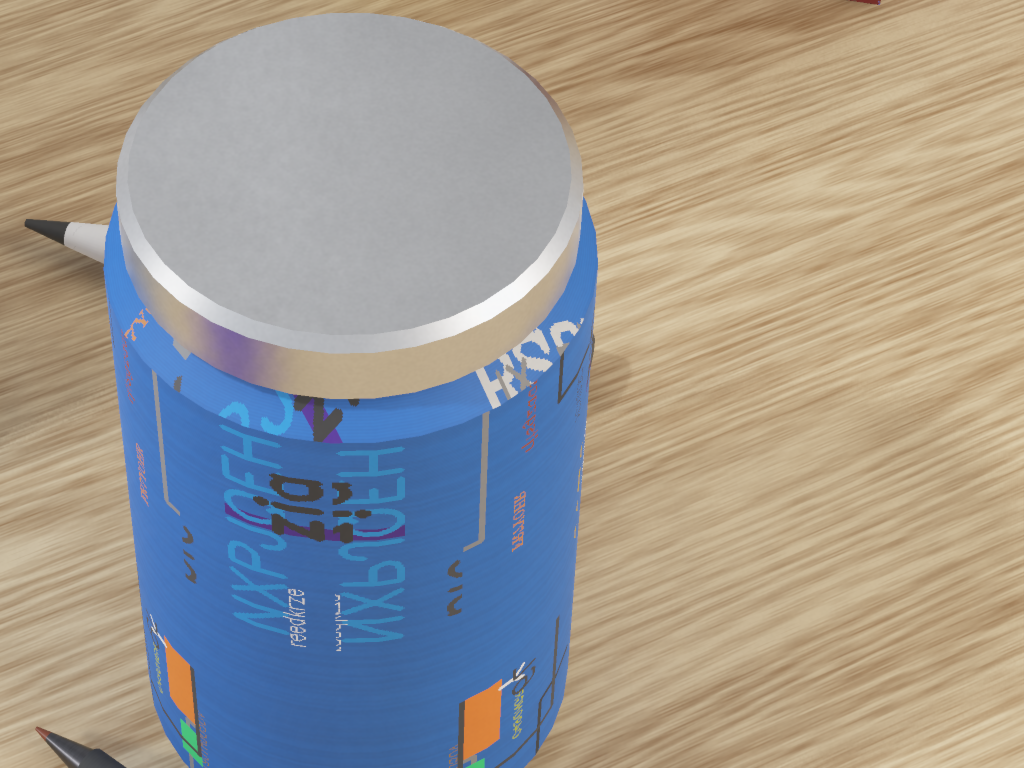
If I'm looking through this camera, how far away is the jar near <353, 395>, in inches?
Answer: ~18.8 inches
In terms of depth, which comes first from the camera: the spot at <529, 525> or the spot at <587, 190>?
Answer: The spot at <529, 525>
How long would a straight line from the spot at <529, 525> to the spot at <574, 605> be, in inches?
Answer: ~3.8 inches
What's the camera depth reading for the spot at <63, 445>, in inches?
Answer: ~25.1 inches
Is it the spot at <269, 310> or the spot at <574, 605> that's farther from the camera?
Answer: The spot at <574, 605>
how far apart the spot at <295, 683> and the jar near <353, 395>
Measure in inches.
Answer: ~3.0 inches
